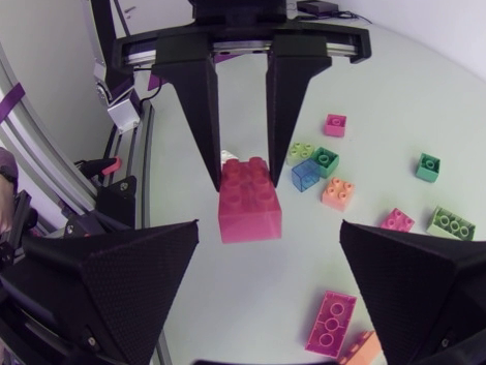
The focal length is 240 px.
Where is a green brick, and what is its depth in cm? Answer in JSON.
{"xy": [448, 225], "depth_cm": 21.7}
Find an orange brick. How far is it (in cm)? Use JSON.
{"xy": [339, 190], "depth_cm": 27.8}
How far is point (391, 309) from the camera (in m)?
0.058
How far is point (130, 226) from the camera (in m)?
0.248
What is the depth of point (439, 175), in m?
0.282
